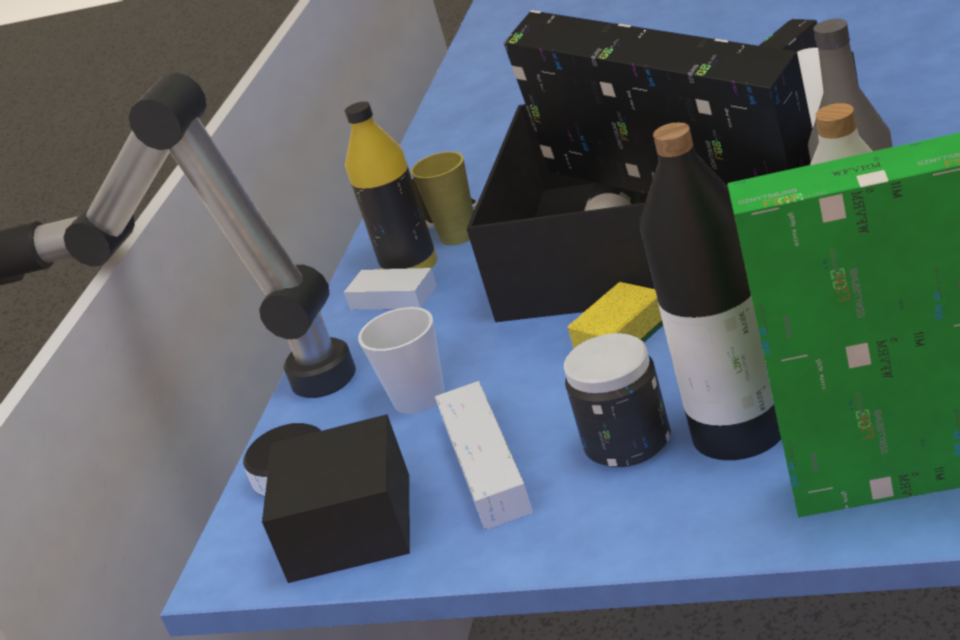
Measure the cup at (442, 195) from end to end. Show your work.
True size ≈ 11.3 cm
Edge pixels: (435, 154), (452, 245)
Size in the image = sqrt((452 - 435)^2 + (245 - 154)^2) = 93 px
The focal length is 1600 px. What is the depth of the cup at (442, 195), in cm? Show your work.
Depth = focal length * true size / size in the image = 1600 * 11.3 / 93 = 194.4 cm
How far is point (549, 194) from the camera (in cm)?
198.3
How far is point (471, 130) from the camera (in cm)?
222.1
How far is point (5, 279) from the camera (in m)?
1.846
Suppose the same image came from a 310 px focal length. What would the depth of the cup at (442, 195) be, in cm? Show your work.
Depth = focal length * true size / size in the image = 310 * 11.3 / 93 = 37.7 cm
